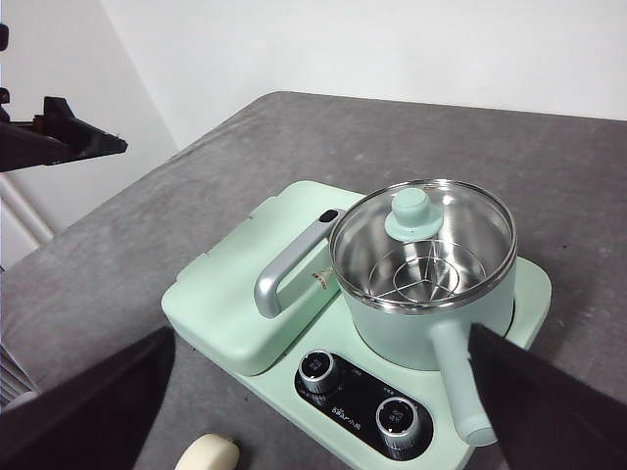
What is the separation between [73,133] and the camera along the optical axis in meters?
0.372

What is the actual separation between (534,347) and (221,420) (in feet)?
1.053

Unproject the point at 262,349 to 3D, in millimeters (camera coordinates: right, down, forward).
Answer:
(-55, 108, 412)

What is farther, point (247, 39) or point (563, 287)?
point (247, 39)

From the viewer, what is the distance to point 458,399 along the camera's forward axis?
0.959ft

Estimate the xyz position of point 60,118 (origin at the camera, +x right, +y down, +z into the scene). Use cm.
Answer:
(-21.7, -9.5, 36.8)

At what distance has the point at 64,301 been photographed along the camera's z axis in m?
0.681

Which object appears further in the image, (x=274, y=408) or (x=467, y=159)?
(x=467, y=159)

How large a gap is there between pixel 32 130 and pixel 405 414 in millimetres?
378

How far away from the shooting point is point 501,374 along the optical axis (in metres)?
0.102

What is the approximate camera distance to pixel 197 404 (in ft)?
1.575

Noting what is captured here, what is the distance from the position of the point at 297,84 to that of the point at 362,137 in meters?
0.324

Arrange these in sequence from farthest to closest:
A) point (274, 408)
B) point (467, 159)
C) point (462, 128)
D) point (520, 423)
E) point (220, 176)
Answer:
point (220, 176), point (462, 128), point (467, 159), point (274, 408), point (520, 423)

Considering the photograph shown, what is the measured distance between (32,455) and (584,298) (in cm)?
49.8

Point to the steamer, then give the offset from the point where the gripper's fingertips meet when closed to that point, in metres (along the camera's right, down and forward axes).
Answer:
[426,265], offset (0.094, -0.001, 0.275)

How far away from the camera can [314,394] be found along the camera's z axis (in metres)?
0.389

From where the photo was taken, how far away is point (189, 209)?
0.790 m

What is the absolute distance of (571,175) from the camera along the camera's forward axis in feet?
1.956

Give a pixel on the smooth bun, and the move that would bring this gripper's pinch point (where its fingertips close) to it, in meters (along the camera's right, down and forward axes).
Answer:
[211, 453], offset (-0.100, 0.168, 0.276)
